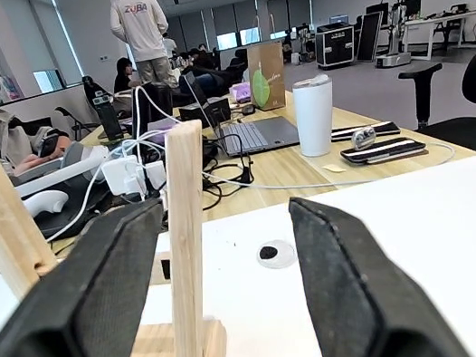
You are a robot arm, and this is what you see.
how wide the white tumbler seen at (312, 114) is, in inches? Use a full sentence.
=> To grasp the white tumbler seen at (312, 114), the gripper must open about 3.1 in.
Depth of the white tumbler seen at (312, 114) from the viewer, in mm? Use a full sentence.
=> The camera is separated from the white tumbler seen at (312, 114) by 622 mm.
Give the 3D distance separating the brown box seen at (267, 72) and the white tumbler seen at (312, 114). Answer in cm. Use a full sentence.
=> As the crow flies, the brown box seen at (267, 72) to the white tumbler seen at (312, 114) is 67.1 cm.
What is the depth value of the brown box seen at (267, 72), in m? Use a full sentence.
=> In this image, the depth of the brown box seen at (267, 72) is roughly 1.201 m.
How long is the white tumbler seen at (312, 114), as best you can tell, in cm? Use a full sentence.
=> The length of the white tumbler seen at (312, 114) is about 18.0 cm.
